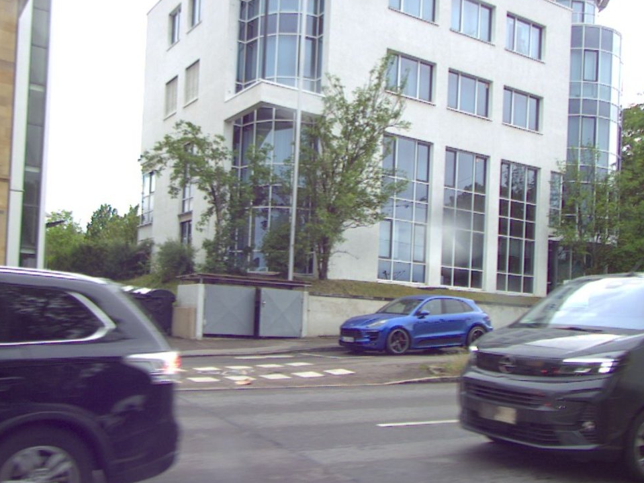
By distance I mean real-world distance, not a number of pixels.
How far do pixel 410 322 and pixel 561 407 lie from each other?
11.9 metres

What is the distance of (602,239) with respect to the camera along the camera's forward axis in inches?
1353

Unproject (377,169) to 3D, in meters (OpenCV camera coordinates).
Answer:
(1.79, -2.31, 23.11)

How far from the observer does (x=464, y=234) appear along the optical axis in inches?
1249

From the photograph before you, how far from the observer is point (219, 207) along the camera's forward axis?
23769mm

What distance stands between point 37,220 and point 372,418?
71.2 feet

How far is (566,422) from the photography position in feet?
19.3

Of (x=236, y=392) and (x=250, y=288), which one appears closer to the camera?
(x=236, y=392)

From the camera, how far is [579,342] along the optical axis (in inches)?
238

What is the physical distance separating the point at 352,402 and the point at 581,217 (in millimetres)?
27204

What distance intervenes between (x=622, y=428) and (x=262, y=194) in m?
20.0

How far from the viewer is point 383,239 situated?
94.8ft

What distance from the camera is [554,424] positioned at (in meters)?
6.02

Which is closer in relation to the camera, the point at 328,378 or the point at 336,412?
the point at 336,412

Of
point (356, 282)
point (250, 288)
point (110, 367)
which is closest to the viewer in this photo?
point (110, 367)

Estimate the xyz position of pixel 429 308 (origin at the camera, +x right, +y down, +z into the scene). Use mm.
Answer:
(2844, 1760, 18277)

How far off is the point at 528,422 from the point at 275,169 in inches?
794

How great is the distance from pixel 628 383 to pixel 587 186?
94.8ft

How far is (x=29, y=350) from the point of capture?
3.72 meters

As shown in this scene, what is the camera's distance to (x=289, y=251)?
879 inches

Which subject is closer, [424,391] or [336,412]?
[336,412]

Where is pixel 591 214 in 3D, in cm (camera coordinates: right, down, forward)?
(1281, -113, 3390)

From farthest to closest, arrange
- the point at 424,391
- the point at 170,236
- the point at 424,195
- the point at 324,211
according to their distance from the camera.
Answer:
1. the point at 424,195
2. the point at 170,236
3. the point at 324,211
4. the point at 424,391
